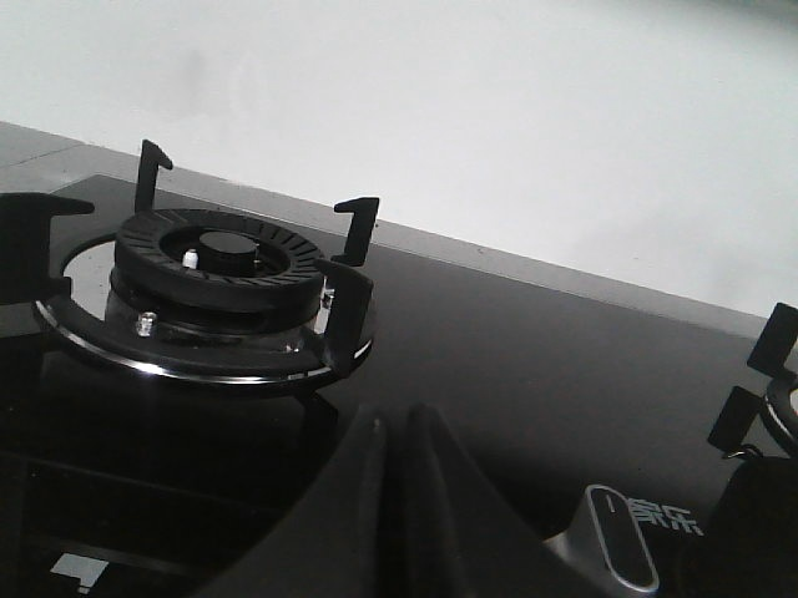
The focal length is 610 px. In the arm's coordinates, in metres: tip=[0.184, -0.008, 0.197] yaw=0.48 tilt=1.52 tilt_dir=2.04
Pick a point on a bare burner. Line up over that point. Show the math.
Bare burner: at (206, 268)
Spot straight below the gripper: below the picture
Offset right in the picture ≈ -0.084 m
Offset up in the picture ≈ 0.206 m
Picture right, in the arm's axes = (cos(yaw), sin(yaw)) = (cos(0.48), sin(0.48)) = (0.887, 0.462)
Picture up, in the arm's axes = (-sin(yaw), cos(yaw)) = (-0.462, 0.887)
Move = offset right × picture right + offset up × picture up = -0.084 × (0.887, 0.462) + 0.206 × (-0.462, 0.887) = (-0.170, 0.144) m
New position = tip + move = (0.184, -0.008) + (-0.170, 0.144) = (0.014, 0.136) m
Length of the move = √((-0.170)² + 0.144²) = 0.223 m
Lined up before moving (within 0.02 m)? 0.223 ≥ 0.02, so no
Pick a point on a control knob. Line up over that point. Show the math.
Control knob: at (617, 548)
Spot straight below the gripper: below the picture
Offset right in the picture ≈ 0.080 m
Offset up in the picture ≈ 0.042 m
Picture right, in the arm's axes = (cos(yaw), sin(yaw)) = (cos(0.48), sin(0.48)) = (0.887, 0.462)
Picture up, in the arm's axes = (-sin(yaw), cos(yaw)) = (-0.462, 0.887)
Move = offset right × picture right + offset up × picture up = 0.080 × (0.887, 0.462) + 0.042 × (-0.462, 0.887) = (0.052, 0.074) m
New position = tip + move = (0.184, -0.008) + (0.052, 0.074) = (0.236, 0.066) m
Length of the move = √(0.052² + 0.074²) = 0.090 m
Lined up before moving (within 0.02 m)? 0.090 ≥ 0.02, so no
